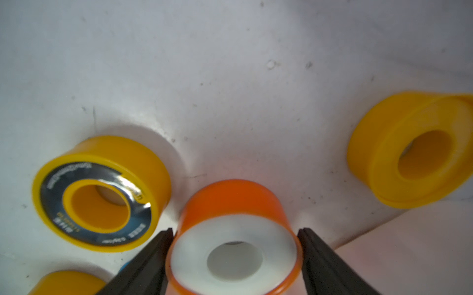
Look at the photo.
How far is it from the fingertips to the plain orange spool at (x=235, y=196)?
1 in
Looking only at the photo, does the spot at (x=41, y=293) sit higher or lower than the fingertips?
lower
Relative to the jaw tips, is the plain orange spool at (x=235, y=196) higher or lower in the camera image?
higher
